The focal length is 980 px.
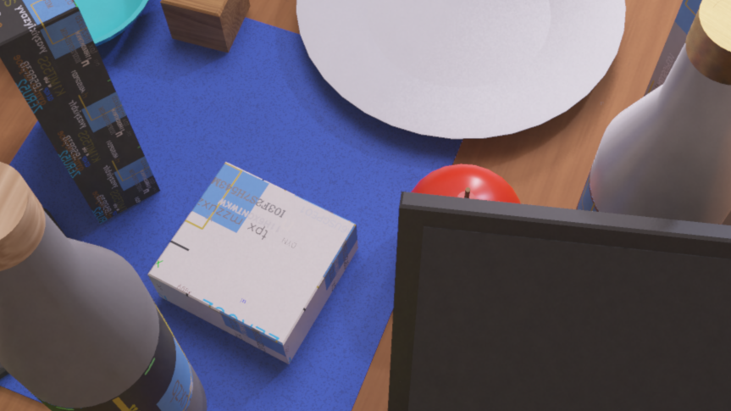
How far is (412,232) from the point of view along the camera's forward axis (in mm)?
345

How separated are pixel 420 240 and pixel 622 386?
0.372 ft

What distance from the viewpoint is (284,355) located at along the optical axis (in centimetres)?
49.7

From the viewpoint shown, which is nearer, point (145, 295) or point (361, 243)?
point (145, 295)

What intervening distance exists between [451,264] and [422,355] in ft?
0.194

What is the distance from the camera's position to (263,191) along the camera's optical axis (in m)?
0.520

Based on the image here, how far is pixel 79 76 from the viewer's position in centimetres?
44.5

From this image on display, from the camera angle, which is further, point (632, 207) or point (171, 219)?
point (171, 219)

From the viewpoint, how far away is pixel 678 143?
1.197 ft

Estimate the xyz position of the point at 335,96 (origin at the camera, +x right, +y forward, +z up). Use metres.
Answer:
(-0.018, 0.584, 0.065)

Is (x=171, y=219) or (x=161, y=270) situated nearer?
(x=161, y=270)

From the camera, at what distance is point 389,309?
521mm

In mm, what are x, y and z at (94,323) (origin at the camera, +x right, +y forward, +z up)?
(-97, 350, -42)

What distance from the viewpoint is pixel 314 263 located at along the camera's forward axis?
0.501 meters

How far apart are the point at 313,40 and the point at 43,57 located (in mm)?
197

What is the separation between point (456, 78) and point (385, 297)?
5.69 inches

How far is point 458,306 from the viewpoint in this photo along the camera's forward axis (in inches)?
14.61
